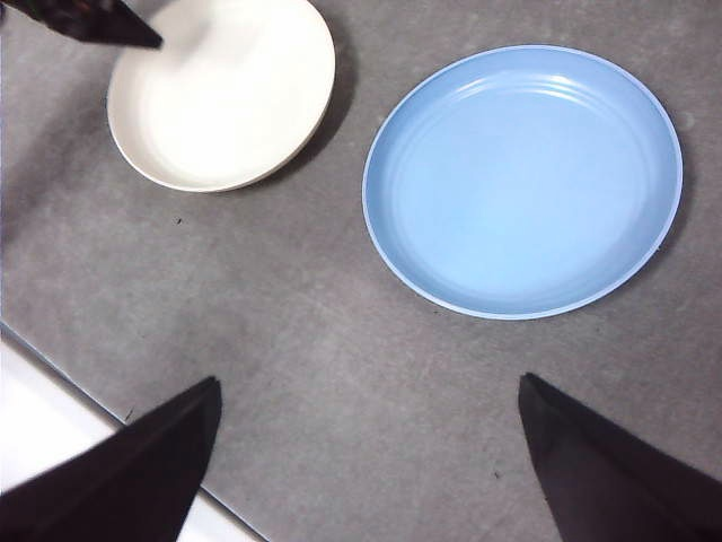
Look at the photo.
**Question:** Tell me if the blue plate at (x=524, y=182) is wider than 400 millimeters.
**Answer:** No

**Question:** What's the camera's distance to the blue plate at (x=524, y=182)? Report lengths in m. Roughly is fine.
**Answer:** ~0.35 meters

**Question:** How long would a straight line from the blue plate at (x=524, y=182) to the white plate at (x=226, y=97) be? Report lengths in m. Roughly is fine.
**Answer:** ~0.27 meters

